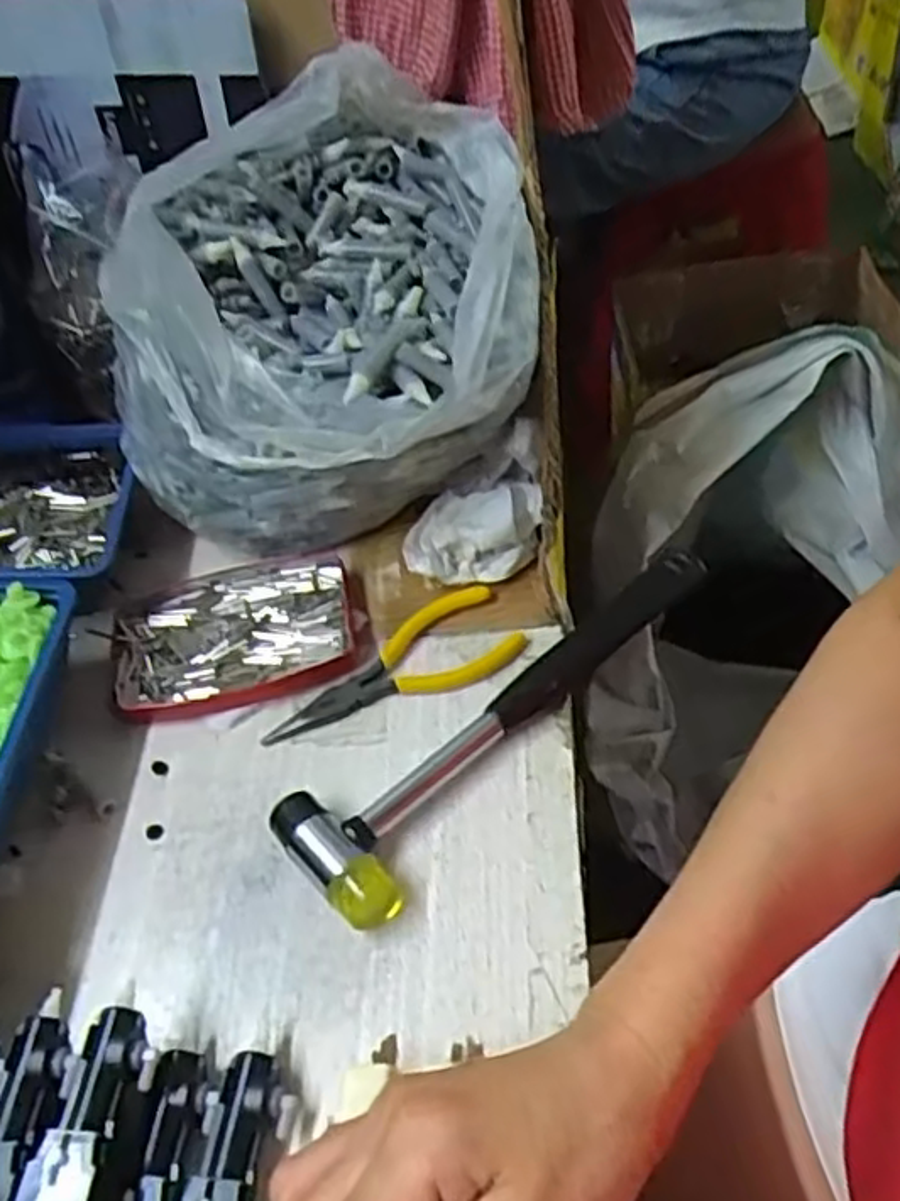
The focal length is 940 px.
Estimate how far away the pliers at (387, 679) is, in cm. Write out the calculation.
Edge pixels: (263, 745), (493, 592)
Real size across the view: about 13.1 cm
Apparent size = sqrt((493 - 263)^2 + (745 - 592)^2) = 276 px
Distance from the camera = focal length * real size / apparent size = 940 * 13.1 / 276 = 44.6 cm
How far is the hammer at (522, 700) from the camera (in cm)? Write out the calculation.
Edge pixels: (335, 909), (688, 556)
Real size across the view: about 22.5 cm
Apparent size = sqrt((688 - 335)^2 + (909 - 556)^2) = 499 px
Distance from the camera = focal length * real size / apparent size = 940 * 22.5 / 499 = 42.4 cm
